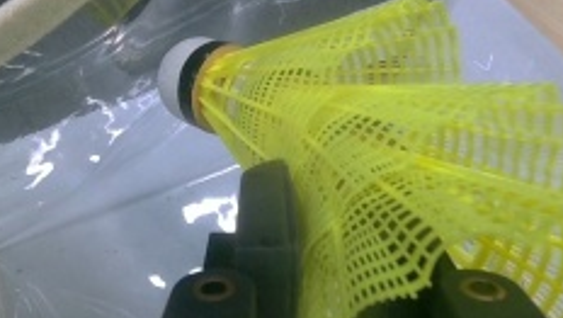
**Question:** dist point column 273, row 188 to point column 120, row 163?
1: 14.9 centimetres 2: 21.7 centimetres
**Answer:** 2

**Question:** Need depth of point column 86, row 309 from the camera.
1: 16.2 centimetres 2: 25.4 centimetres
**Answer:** 2

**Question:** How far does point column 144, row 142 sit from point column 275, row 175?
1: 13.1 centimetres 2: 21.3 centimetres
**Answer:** 2

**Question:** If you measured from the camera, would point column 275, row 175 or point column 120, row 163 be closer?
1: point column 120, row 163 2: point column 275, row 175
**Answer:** 2

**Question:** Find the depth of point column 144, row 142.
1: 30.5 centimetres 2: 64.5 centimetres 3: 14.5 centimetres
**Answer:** 1

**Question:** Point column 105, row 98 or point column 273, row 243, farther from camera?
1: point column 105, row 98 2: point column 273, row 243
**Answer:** 1

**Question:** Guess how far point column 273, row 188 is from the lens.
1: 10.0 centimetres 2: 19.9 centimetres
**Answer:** 1

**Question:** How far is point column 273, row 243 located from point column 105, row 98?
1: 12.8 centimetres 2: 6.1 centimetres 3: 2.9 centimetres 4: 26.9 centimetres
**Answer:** 4

